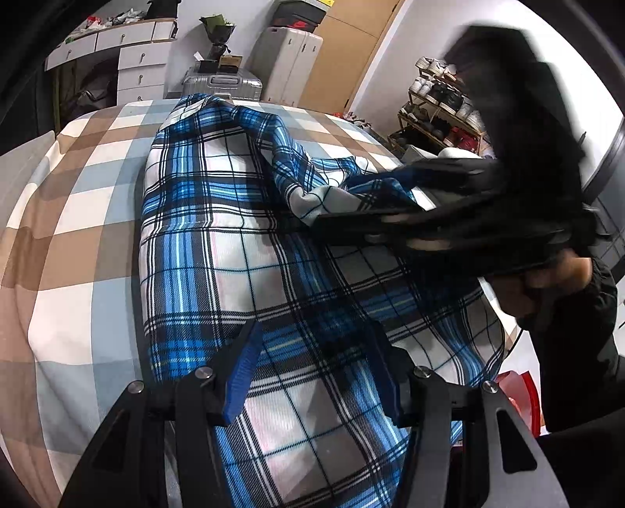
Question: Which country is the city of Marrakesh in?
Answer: Marrakesh is in Morocco.

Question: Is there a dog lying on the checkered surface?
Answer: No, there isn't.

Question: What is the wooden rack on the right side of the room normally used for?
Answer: It is normally used for storing shoes.

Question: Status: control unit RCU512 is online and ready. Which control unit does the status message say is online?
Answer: The control unit that is online is RCU512.

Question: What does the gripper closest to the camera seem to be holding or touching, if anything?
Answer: Its jaws are open over the blue plaid cloth, and it doesn't appear to be gripping anything firmly.

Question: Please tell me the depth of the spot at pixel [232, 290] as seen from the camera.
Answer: 12.7 centimetres

